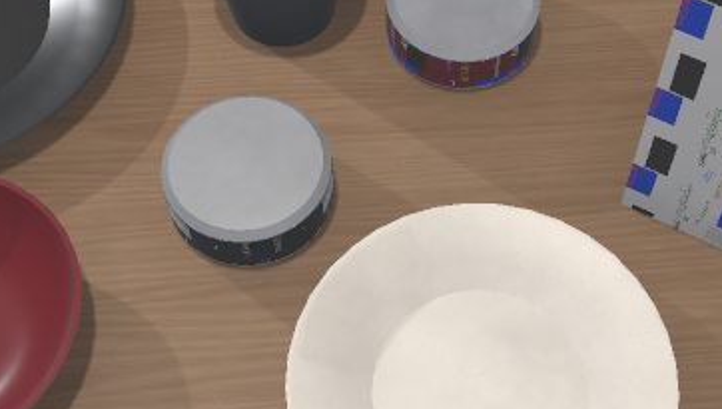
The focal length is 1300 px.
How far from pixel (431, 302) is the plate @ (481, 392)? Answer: Straight-line distance, the plate @ (481, 392) to pixel (431, 302): 5.2 centimeters.
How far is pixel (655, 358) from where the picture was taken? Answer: Along the camera's viewing axis, pixel (655, 358) is 61.5 centimeters out.
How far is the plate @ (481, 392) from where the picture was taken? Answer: Relative to the camera, the plate @ (481, 392) sits at a depth of 62.5 centimeters.
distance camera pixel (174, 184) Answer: The z-distance from the camera to pixel (174, 184) is 64.8 centimeters.
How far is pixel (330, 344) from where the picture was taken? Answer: From where the picture was taken, pixel (330, 344) is about 62.7 centimeters away.
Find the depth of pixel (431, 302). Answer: The range from the camera to pixel (431, 302) is 64.8 centimeters.
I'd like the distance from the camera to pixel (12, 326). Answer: Along the camera's viewing axis, pixel (12, 326) is 64.8 centimeters out.
